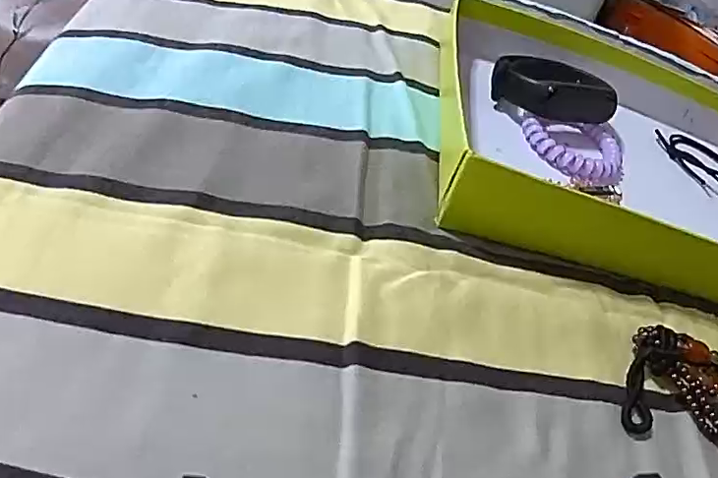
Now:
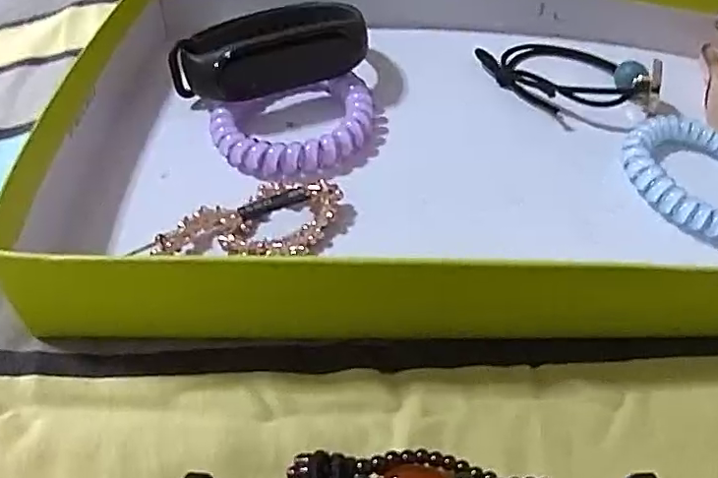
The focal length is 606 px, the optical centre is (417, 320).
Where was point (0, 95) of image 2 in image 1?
[305, 34]
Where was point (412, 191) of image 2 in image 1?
[645, 208]
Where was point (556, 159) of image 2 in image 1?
[706, 210]
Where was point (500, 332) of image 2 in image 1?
[708, 293]
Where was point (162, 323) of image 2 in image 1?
[554, 240]
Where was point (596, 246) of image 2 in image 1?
out of view
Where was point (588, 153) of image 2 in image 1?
out of view
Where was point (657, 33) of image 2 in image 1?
out of view
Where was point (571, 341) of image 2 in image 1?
out of view
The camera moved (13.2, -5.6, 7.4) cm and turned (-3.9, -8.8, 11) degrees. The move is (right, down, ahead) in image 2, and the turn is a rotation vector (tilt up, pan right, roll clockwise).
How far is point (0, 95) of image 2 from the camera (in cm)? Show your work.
In image 1: (305, 34)
Lens distortion: too large to triangulate
Depth by eye ≈ 19.7 cm
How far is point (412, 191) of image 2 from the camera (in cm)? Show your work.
In image 1: (645, 208)
Lens distortion: too large to triangulate
Depth by eye ≈ 16.6 cm
